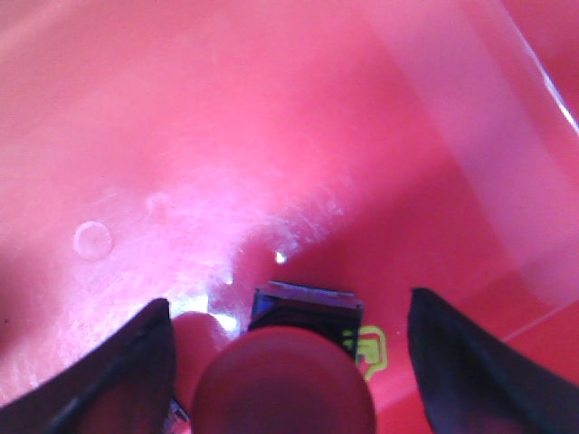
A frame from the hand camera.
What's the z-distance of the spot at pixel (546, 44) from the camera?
6.1 inches

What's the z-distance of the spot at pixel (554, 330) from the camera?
5.8 inches

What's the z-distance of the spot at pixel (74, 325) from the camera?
7.0 inches

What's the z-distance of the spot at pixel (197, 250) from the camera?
6.7 inches

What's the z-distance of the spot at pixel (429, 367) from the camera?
4.1 inches

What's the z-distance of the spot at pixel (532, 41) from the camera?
6.1 inches

